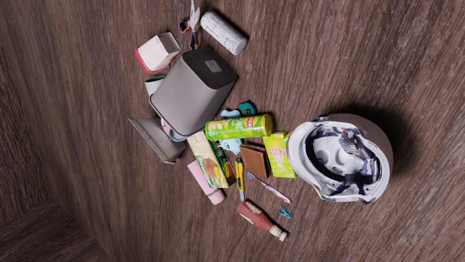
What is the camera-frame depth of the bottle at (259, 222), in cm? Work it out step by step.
Opposite edges: (239, 203), (284, 239)
Physical size parallel to the image plane ~ 21.5 cm
Size in pixels = sqrt((284 - 239)**2 + (239 - 203)**2) = 58 px
Focal length ~ 330 px
Depth = focal length * physical size / size in pixels = 330 * 21.5 / 58 = 122.3 cm
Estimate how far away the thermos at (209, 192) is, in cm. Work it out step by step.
Opposite edges: (192, 162), (220, 202)
Physical size parallel to the image plane ~ 20.3 cm
Size in pixels = sqrt((220 - 192)**2 + (202 - 162)**2) = 49 px
Depth = focal length * physical size / size in pixels = 330 * 20.3 / 49 = 136.7 cm
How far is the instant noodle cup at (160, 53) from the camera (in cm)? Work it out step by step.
Opposite edges: (140, 63), (177, 43)
Physical size parallel to the image plane ~ 15.0 cm
Size in pixels = sqrt((177 - 140)**2 + (63 - 43)**2) = 42 px
Depth = focal length * physical size / size in pixels = 330 * 15.0 / 42 = 117.9 cm
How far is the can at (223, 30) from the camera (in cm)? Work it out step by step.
Opposite edges: (202, 15), (243, 50)
Physical size parallel to the image plane ~ 15.6 cm
Size in pixels = sqrt((243 - 202)**2 + (50 - 15)**2) = 54 px
Depth = focal length * physical size / size in pixels = 330 * 15.6 / 54 = 95.3 cm
